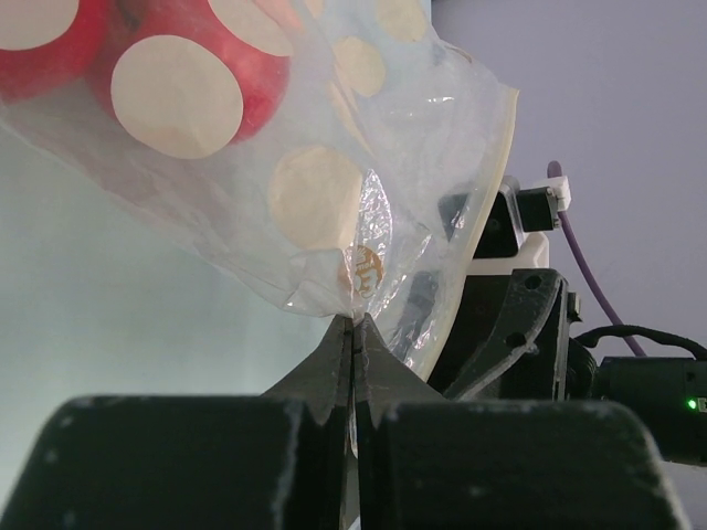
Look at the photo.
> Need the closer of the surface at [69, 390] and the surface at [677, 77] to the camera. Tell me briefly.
The surface at [69, 390] is nearer the lens.
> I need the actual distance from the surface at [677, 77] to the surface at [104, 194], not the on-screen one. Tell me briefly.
Estimated: 89.8 cm.
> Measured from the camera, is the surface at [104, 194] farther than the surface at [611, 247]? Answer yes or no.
No
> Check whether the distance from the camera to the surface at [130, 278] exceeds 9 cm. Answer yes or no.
Yes
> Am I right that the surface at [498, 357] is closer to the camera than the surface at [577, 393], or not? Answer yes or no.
Yes
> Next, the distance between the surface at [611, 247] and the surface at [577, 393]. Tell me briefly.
Approximately 63.4 cm.
